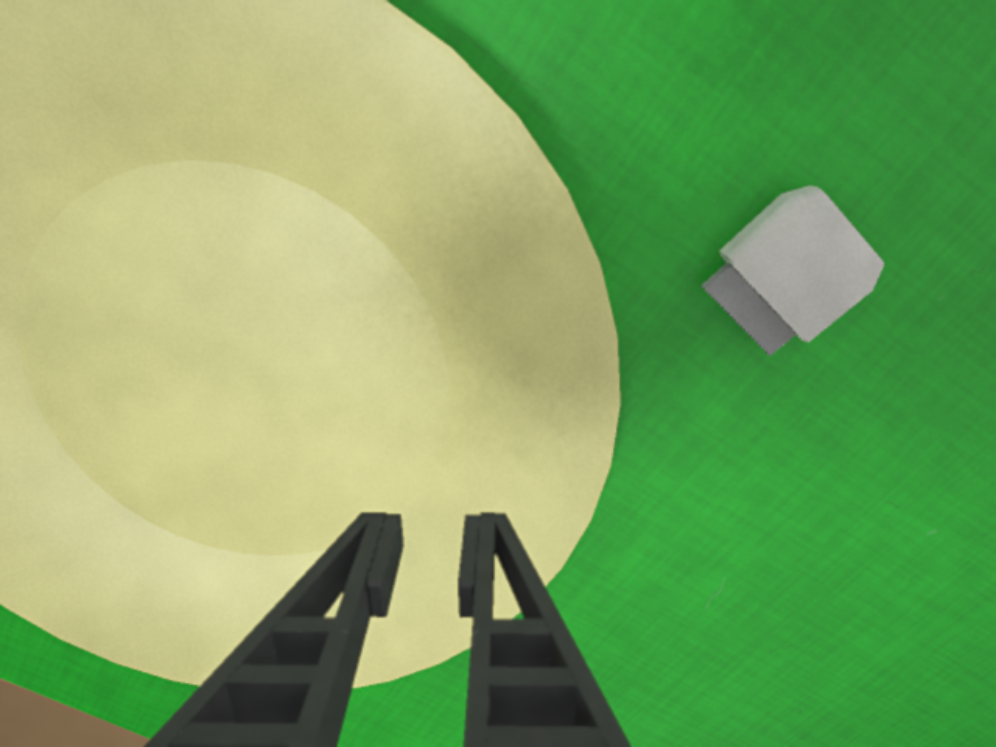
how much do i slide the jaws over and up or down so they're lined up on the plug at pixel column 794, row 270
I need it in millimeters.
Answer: 85 right; 23 up
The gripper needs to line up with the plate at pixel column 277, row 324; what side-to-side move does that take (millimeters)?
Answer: 53 left
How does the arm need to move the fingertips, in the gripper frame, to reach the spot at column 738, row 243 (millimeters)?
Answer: 70 right; 29 up; 78 forward
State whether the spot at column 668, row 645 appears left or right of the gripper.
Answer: right
